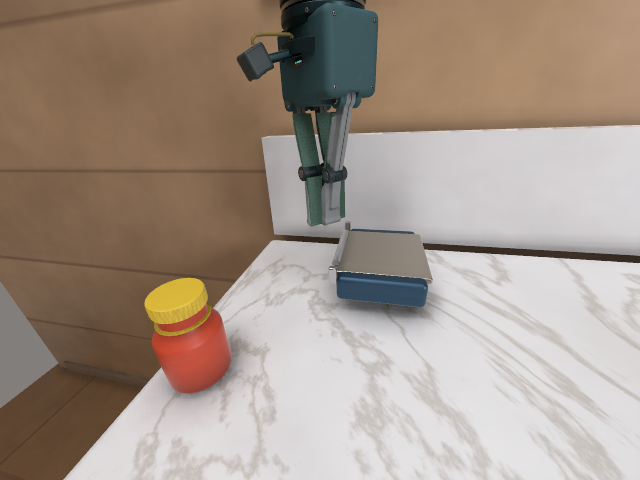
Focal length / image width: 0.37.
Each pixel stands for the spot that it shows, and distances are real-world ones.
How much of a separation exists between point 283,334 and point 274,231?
29.6 centimetres

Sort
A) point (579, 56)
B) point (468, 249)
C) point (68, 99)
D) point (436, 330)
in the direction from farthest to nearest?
point (68, 99)
point (468, 249)
point (579, 56)
point (436, 330)

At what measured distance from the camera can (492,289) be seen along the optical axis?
36.8cm

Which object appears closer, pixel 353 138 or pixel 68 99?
pixel 353 138

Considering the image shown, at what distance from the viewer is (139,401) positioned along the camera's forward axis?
0.24 metres

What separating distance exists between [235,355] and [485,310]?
0.31 meters

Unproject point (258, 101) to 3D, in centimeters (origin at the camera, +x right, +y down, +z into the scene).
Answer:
(-11.8, -26.6, 49.5)

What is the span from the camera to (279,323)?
1.070 feet

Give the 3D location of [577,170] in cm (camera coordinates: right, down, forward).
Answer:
(39.8, -10.7, 39.8)

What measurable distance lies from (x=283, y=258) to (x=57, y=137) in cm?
66.5

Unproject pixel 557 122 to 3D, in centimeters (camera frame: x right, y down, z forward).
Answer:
(37.7, -18.7, 41.0)

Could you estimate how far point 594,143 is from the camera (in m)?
0.38

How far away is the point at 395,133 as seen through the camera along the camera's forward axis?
0.44 metres

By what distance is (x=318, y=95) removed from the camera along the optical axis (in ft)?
0.87

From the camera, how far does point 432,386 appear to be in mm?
244

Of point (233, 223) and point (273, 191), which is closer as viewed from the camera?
point (273, 191)

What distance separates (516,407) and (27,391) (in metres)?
1.73

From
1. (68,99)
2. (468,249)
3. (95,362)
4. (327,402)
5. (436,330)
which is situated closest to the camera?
(327,402)

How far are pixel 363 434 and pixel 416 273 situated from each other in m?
0.18

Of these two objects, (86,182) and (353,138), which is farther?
(86,182)

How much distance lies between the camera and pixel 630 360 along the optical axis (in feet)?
0.85

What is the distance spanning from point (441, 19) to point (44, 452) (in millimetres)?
1630

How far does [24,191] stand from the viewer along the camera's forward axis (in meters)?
0.74
